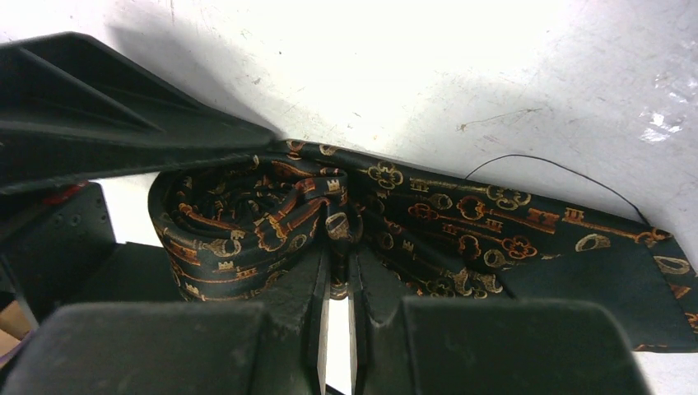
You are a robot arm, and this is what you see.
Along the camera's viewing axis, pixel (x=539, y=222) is 10.6 cm out.
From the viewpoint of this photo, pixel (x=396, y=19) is 9.2 cm away.
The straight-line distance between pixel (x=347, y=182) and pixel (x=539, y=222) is 6.3 cm.
